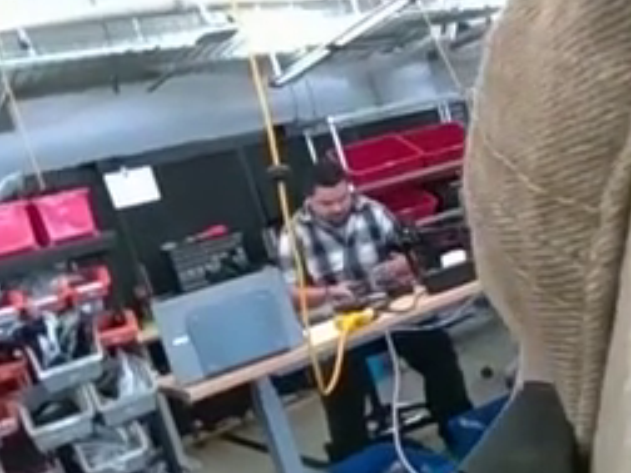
**Pixel (x=153, y=346) vs pixel (x=461, y=416), which is nearer the lens?**
pixel (x=153, y=346)

**Camera distance of pixel (x=143, y=391) (m)? Leave out the unit.**
2.43

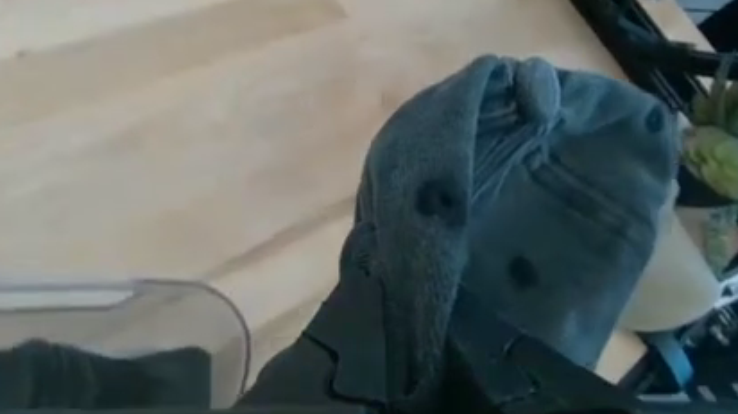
**Pixel (x=672, y=24) vs pixel (x=617, y=183), which is nearer the lens?**
pixel (x=617, y=183)

**Camera distance of pixel (x=171, y=253) (m)? Leave out the unit.**
0.37

